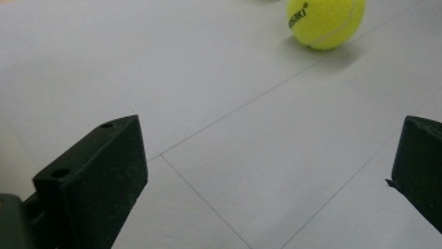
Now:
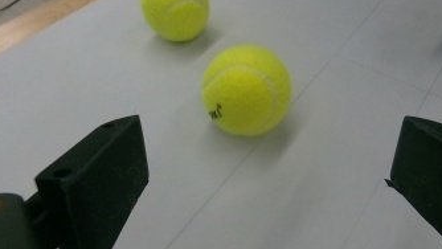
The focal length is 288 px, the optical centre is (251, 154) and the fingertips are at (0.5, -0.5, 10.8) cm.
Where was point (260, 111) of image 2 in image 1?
[339, 13]
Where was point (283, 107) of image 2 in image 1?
[357, 20]
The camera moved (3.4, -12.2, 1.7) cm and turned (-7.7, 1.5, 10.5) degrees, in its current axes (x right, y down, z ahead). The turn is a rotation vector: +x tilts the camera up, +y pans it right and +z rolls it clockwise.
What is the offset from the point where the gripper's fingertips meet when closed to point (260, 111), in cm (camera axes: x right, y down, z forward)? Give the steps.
In image 1: (339, 13)
Lens distortion: small
With the camera's turn undone = (339, 13) rotated by (7.7, -1.5, -10.5) degrees = (305, -52)
Shift in y = -52 - 111 = -163 px
Pixels from centre = -52 - 154 = -206 px
Depth = (focal length * move down - pixels from centre * move ahead) / shift = (288 * (-12.2) - (-206) * 1.7) / (-163) = (-3513.6 - (-350.2)) / (-163) = -3163.4 / (-163) = 19.4 cm
Right of the camera = (x - centre x) * depth / focal length = (260 - 251) * 19.4 / 288 = 0.6 cm
Down from the camera = (y - centre y) * depth / focal length = (111 - 154) * 19.4 / 288 = -2.9 cm
From the fingertips = (right, down, depth) - fingertips = (0.6, -2.9, 19.4) - (0.5, -0.5, 10.8) = (0.1, -2.4, 8.6) cm
Is that point where the fingertips would close? no
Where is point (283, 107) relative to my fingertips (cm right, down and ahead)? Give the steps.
In image 1: (357, 20)
Lens distortion: small
With the camera's turn undone = (357, 20) rotated by (7.7, -1.5, -10.5) degrees = (325, -47)
Shift in y = -47 - 107 = -154 px
Pixels from centre = -47 - 154 = -201 px
Depth = (focal length * move down - pixels from centre * move ahead) / shift = (288 * (-12.2) - (-201) * 1.7) / (-154) = (-3513.6 - (-341.7)) / (-154) = -3171.9 / (-154) = 20.6 cm
Right of the camera = (x - centre x) * depth / focal length = (283 - 251) * 20.6 / 288 = 2.3 cm
Down from the camera = (y - centre y) * depth / focal length = (107 - 154) * 20.6 / 288 = -3.4 cm
From the fingertips = (right, down, depth) - fingertips = (2.3, -3.4, 20.6) - (0.5, -0.5, 10.8) = (1.8, -2.9, 9.8) cm
Is that point where the fingertips would close? no
